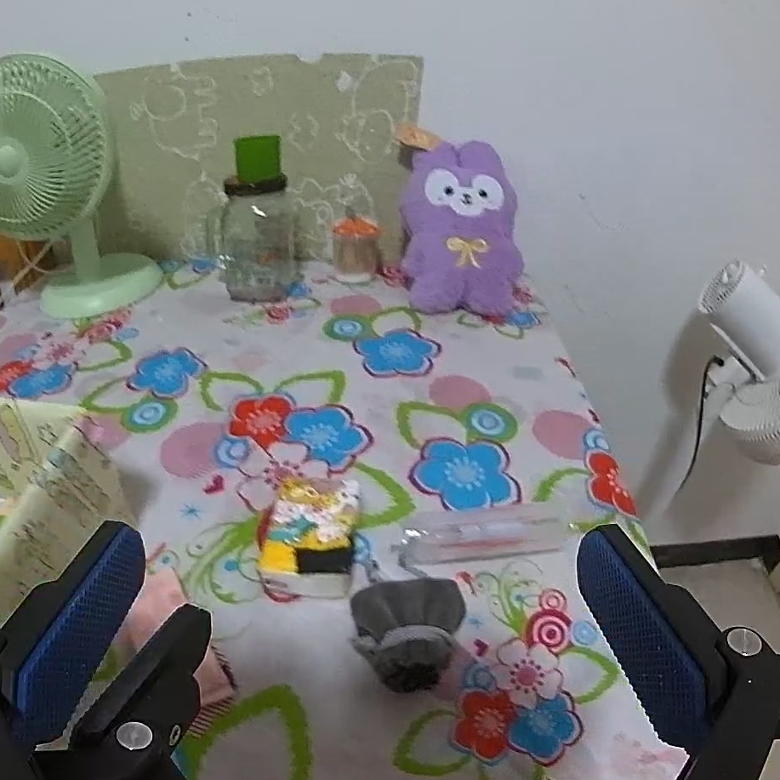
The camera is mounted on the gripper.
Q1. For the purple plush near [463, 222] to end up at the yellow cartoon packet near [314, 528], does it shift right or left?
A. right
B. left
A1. B

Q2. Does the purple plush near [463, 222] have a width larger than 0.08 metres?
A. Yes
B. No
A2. A

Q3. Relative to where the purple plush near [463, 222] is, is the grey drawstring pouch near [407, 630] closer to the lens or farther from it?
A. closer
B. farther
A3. A

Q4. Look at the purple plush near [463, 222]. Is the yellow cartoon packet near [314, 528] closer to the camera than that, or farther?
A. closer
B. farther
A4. A

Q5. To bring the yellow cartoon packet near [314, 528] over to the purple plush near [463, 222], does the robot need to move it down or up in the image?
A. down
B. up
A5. B

